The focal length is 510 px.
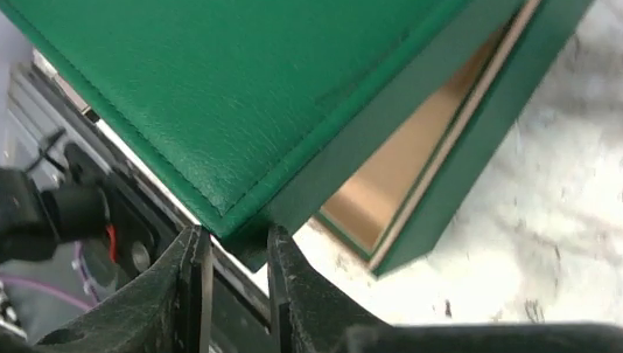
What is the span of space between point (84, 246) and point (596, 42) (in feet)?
1.802

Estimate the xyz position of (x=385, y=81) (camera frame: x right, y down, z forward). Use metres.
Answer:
(0.021, -0.028, 0.150)

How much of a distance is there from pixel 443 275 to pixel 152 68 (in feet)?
0.711

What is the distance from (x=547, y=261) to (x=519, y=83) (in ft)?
0.310

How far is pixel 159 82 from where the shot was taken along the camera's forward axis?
0.152m

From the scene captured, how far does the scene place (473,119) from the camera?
0.736 ft

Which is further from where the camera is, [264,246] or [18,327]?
[18,327]

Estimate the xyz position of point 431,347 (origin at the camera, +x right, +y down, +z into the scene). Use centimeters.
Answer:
(0.8, 1.1, 3.3)

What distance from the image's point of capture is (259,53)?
15.4 centimetres

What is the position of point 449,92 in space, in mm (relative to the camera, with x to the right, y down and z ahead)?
(59, -36, 224)

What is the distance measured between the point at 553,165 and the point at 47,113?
1.889ft

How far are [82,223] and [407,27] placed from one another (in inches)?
17.57

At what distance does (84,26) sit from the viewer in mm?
158

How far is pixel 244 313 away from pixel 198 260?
0.321m

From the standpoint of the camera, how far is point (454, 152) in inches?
9.03

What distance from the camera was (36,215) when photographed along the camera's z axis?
445 mm

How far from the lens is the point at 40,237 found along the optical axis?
451 millimetres

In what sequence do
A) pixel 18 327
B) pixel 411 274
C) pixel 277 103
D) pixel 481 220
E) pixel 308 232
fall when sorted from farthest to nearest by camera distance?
pixel 18 327 → pixel 308 232 → pixel 411 274 → pixel 481 220 → pixel 277 103

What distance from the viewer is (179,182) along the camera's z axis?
14.3 cm

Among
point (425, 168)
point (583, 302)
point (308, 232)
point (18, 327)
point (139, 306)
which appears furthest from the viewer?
point (18, 327)

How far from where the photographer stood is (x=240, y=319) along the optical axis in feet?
1.370

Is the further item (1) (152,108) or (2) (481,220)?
(2) (481,220)

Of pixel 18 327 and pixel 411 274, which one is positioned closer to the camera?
pixel 411 274
